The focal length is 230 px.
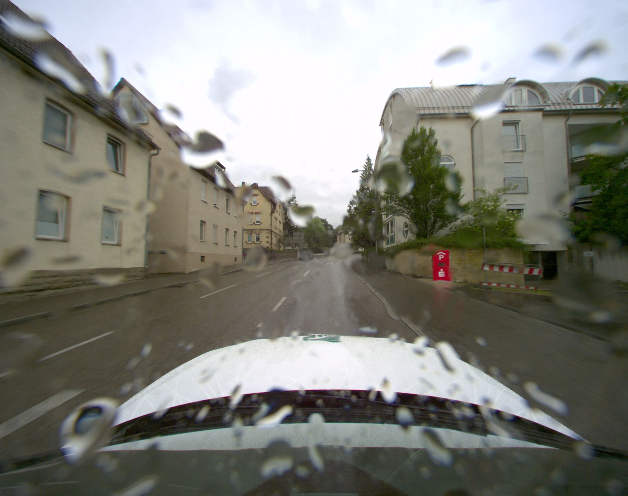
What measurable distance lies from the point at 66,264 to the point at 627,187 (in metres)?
26.2

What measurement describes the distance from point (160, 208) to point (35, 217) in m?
8.41

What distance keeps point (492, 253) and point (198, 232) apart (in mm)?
17791

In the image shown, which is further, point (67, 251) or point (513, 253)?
point (513, 253)

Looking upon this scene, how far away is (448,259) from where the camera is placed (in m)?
9.74

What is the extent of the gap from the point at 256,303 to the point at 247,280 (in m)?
5.48

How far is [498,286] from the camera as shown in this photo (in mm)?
9342

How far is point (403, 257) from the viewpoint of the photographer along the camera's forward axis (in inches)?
509

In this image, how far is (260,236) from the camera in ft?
124

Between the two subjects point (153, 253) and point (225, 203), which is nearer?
point (153, 253)

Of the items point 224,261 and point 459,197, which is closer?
point 459,197

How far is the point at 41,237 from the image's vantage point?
7.61 m

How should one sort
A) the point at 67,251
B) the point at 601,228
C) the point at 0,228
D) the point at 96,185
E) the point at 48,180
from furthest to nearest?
the point at 601,228
the point at 96,185
the point at 67,251
the point at 48,180
the point at 0,228

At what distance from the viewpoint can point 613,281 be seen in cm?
1325

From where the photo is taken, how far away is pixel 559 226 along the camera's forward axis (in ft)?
51.9

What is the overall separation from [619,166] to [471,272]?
1540 centimetres

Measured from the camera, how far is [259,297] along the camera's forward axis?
7.62 meters

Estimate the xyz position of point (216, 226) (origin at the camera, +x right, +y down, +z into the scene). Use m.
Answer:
(-8.52, -1.69, 19.74)

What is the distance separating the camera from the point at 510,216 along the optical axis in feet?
40.8

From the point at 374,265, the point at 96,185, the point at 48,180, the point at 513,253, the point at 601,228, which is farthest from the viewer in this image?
the point at 374,265

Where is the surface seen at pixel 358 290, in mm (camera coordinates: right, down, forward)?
(1465, 1611, 8650)

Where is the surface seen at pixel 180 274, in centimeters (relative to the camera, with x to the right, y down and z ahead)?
(-877, 174, 1499)

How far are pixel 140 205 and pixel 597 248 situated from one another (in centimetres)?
2559
